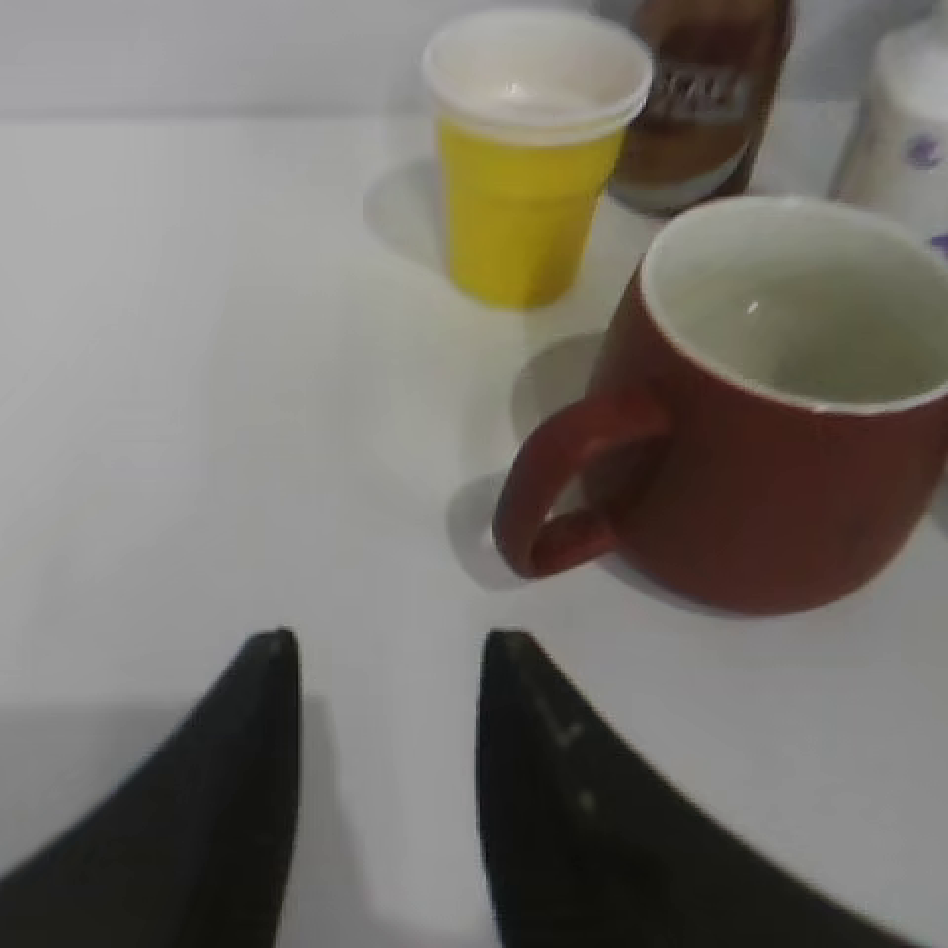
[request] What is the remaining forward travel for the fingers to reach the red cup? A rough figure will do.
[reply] 0.10 metres
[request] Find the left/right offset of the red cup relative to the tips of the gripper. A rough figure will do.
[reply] 0.08 metres to the right
